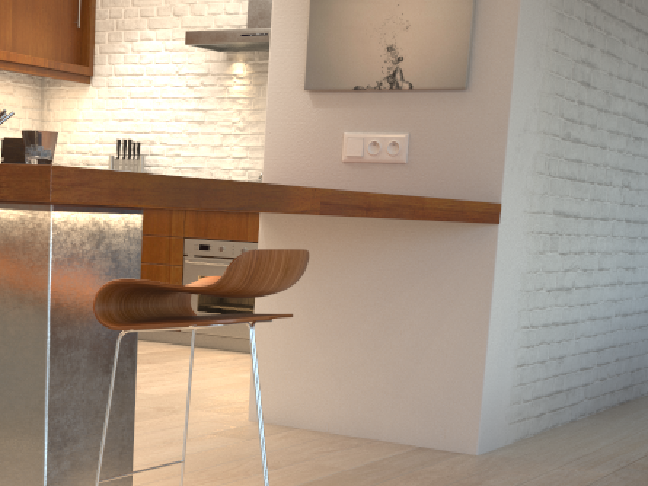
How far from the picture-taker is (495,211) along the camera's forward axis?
15.4 feet

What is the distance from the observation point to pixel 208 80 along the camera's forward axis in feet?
28.1

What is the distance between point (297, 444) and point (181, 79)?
14.5ft

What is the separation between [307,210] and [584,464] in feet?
5.99

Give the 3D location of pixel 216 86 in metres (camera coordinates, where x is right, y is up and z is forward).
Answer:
(-0.71, 1.00, 8.53)

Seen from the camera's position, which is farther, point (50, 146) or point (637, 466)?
point (637, 466)

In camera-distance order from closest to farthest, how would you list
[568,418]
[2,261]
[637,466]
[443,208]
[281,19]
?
[2,261] < [443,208] < [637,466] < [281,19] < [568,418]

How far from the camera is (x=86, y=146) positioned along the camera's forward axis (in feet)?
29.6

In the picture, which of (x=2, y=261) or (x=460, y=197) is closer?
(x=2, y=261)

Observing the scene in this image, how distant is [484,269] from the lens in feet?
15.6

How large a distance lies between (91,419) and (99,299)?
1.34 feet

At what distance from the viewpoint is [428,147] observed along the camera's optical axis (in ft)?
15.9

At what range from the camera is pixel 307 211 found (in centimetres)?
345

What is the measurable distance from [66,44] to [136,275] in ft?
19.1

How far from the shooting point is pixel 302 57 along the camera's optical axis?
5108 mm

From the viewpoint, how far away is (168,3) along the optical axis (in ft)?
28.6

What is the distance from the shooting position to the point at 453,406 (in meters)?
4.79

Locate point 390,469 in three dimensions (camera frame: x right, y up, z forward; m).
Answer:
(0.24, -0.78, 4.36)

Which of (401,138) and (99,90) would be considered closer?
(401,138)

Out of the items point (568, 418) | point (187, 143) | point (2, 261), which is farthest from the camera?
point (187, 143)

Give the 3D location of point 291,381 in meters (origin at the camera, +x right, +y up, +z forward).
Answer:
(-0.13, -0.56, 5.11)

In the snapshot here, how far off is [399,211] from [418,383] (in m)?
1.09

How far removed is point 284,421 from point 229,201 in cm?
218
